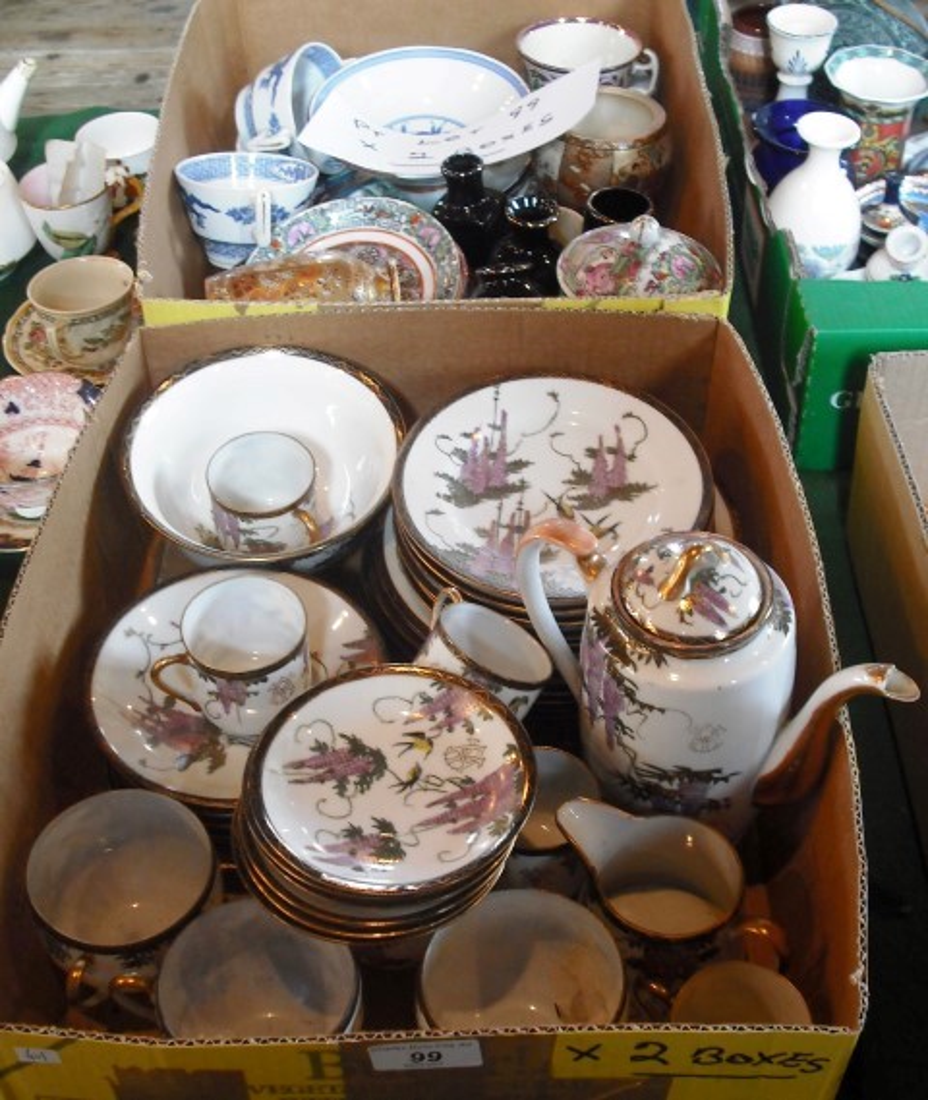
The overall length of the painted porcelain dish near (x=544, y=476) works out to eighteen centimetres.
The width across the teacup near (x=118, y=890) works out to nine centimetres.
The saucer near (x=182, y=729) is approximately fifteen centimetres in width.
